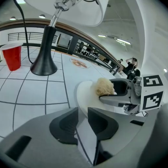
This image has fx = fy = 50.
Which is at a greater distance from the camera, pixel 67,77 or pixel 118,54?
pixel 118,54
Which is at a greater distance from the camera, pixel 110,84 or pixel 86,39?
pixel 86,39
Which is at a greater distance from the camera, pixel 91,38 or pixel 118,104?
pixel 91,38
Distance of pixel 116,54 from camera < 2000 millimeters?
no
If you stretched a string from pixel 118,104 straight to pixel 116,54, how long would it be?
roughly 5494 millimeters
